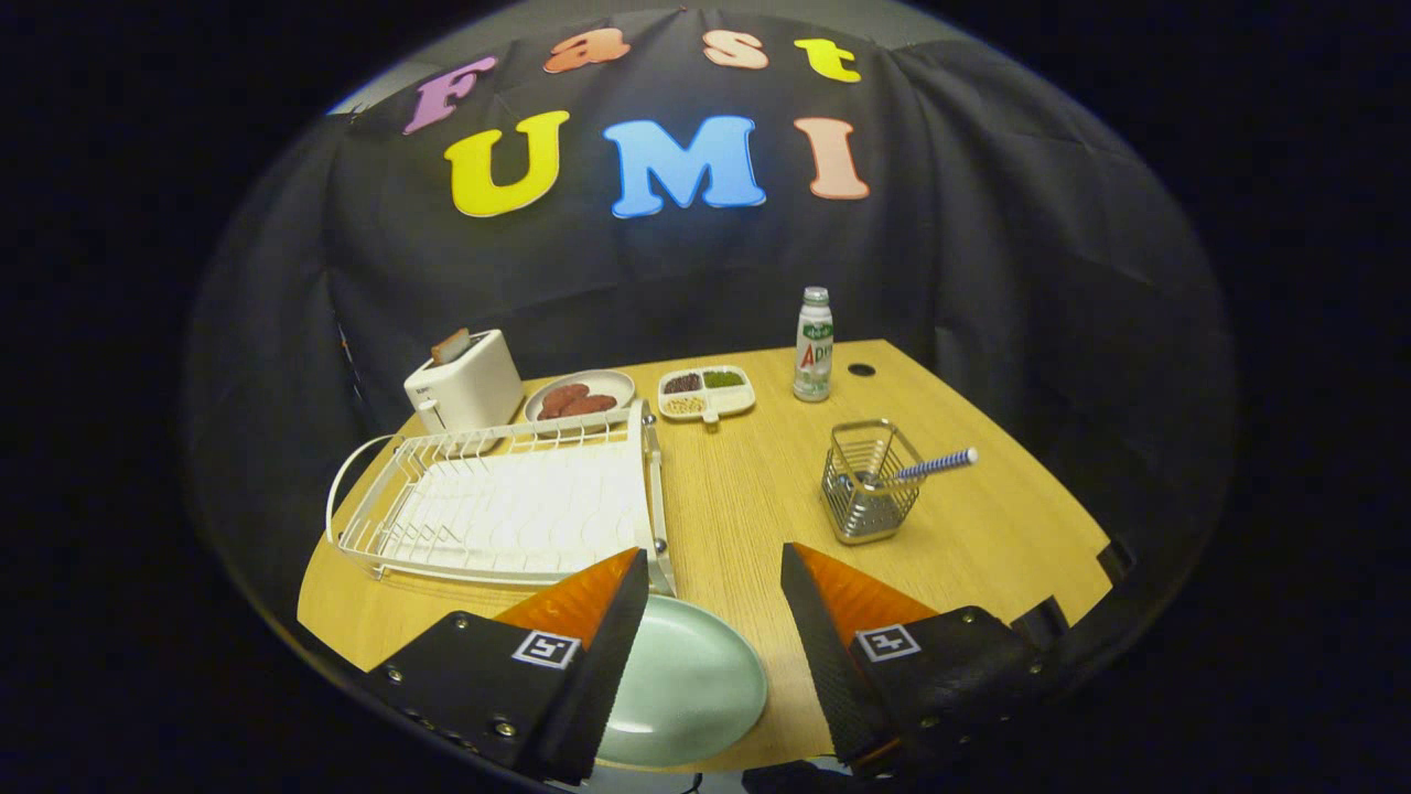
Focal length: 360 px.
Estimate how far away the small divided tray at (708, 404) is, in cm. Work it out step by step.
Physical size ≈ 15.5 cm
Edge pixels: (657, 394), (754, 394)
Size in pixels = 754 - 657 = 97 px
Depth = focal length * physical size / size in pixels = 360 * 15.5 / 97 = 57.5 cm
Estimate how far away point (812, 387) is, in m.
0.54
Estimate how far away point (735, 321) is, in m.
0.83
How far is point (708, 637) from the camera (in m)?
0.23
